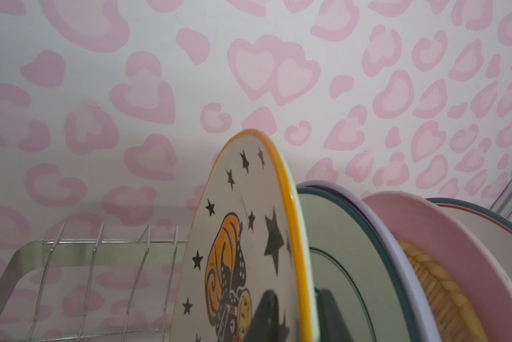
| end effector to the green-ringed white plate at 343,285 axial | 2 in. |
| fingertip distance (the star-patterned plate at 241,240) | 2 in. |
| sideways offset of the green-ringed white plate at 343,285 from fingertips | Right 1 in. |
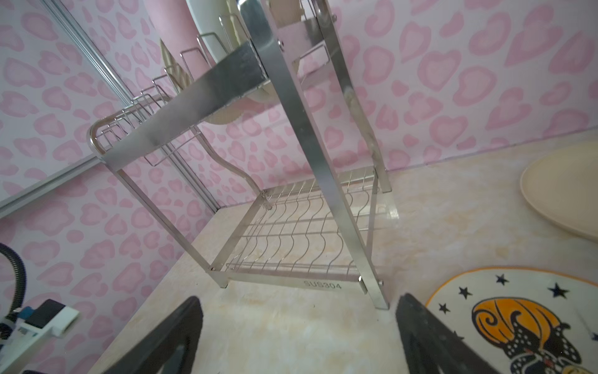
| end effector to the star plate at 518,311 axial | 4 in. |
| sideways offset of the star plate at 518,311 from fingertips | Right 10 in. |
